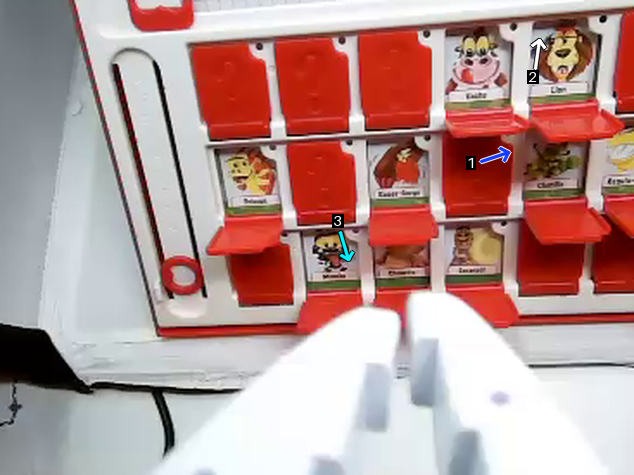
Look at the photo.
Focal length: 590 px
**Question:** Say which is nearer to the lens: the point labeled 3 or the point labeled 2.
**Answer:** The point labeled 2, by the look of it.

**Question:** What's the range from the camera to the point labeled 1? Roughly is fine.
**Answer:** About 240 millimeters from the camera.

